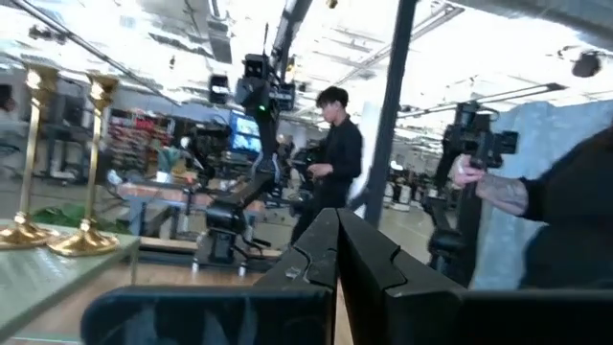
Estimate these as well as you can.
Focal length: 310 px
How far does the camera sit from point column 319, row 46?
156.0 inches
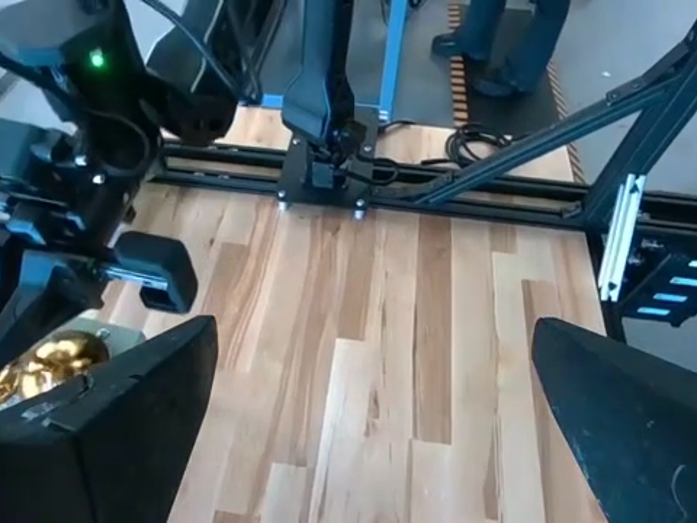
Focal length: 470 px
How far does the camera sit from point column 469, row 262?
24.4 inches
